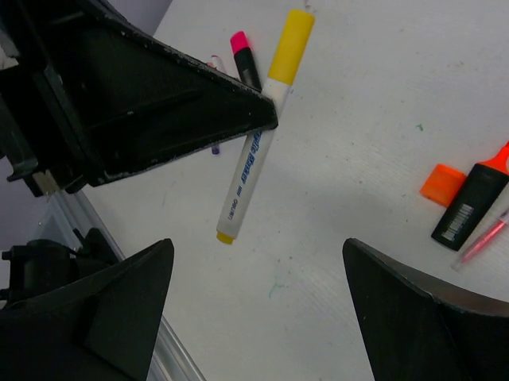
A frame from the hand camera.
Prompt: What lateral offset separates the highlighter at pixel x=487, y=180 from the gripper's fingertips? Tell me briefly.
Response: Probably 0.185 m right.

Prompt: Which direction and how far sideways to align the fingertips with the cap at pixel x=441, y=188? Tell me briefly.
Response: Close to 0.160 m right.

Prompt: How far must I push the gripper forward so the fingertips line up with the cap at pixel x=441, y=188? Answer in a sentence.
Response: I'd say 0.098 m.

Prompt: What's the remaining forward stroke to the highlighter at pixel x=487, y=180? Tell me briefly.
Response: Looks like 0.089 m.

